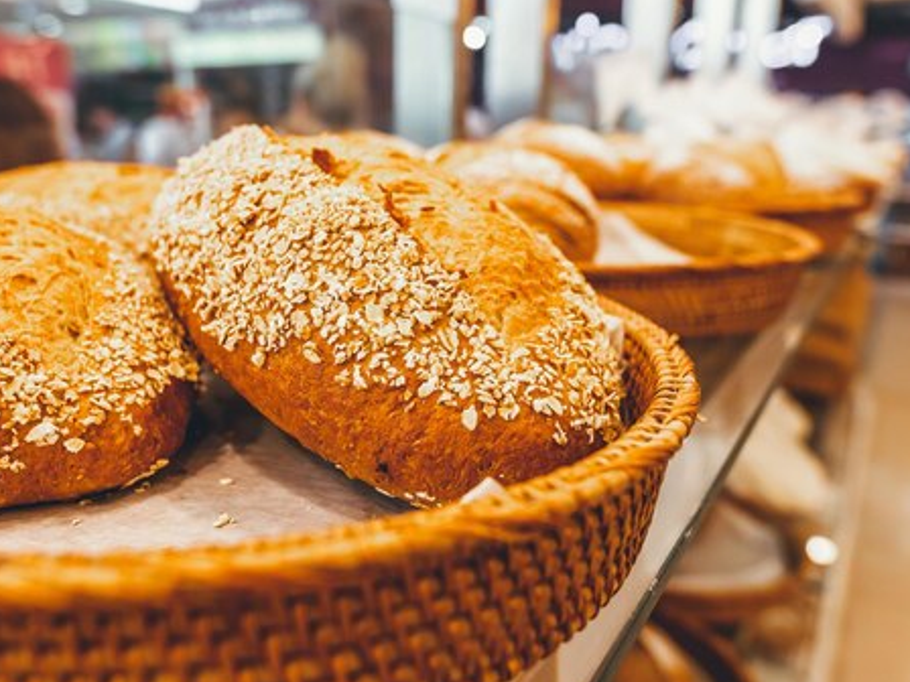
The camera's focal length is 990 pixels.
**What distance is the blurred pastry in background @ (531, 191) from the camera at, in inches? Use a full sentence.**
From the viewpoint of this photo, the blurred pastry in background @ (531, 191) is 26.8 inches away.

